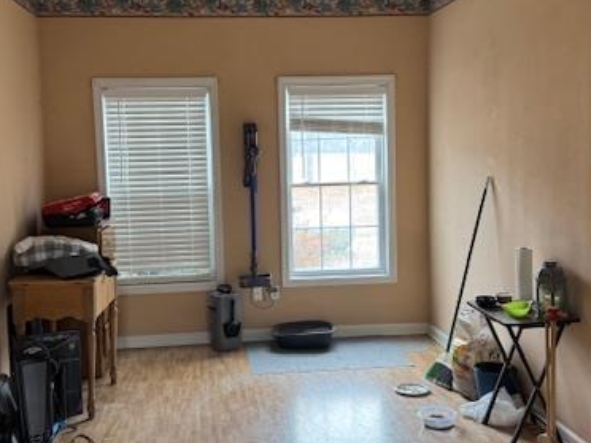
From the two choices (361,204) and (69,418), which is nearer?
(69,418)

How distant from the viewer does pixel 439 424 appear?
147 inches

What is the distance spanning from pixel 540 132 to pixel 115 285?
2.82 meters

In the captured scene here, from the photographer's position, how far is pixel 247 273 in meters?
5.24

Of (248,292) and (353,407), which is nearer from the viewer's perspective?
(353,407)

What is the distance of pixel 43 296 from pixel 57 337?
371mm

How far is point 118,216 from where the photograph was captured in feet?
16.7

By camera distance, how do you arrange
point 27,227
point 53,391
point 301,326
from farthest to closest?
point 301,326
point 27,227
point 53,391

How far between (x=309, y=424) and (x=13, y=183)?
2.23 metres

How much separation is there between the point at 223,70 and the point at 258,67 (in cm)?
26

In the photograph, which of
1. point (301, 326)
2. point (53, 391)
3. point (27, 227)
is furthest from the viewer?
point (301, 326)

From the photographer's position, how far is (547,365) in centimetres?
334

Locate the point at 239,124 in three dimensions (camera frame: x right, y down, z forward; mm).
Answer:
(-421, -721, 5113)

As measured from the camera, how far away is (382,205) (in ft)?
17.7

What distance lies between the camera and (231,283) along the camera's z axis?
5.26 m

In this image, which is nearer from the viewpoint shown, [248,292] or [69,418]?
[69,418]

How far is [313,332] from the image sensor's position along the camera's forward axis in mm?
5086

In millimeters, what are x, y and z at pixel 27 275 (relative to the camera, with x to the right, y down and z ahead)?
(-1546, 311, 3960)

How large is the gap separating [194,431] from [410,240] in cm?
243

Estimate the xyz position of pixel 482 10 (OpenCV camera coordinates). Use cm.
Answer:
(115, -130, 427)

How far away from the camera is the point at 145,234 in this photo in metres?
5.14

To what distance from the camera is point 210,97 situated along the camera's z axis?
16.6 feet

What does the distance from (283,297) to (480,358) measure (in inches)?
67.5
